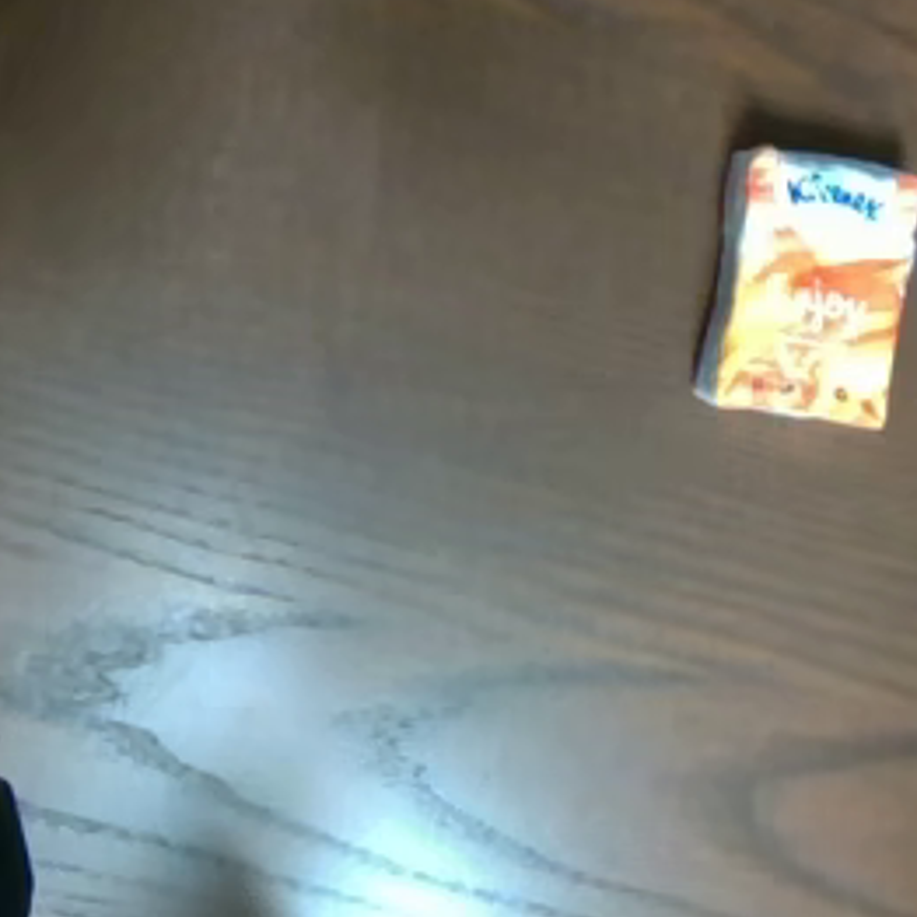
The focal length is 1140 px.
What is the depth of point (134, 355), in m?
0.315
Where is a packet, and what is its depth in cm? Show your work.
Position in the image: (824, 211)
Endpoints: (789, 415), (832, 159)
Size in pixels = √((832 - 789)² + (415 - 159)²) = 260 px
Real size ≈ 7.1 cm
Depth = focal length × real size / size in pixels = 1140 × 7.1 / 260 = 31.1 cm
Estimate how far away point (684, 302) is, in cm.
33.8
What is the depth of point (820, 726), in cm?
36.1
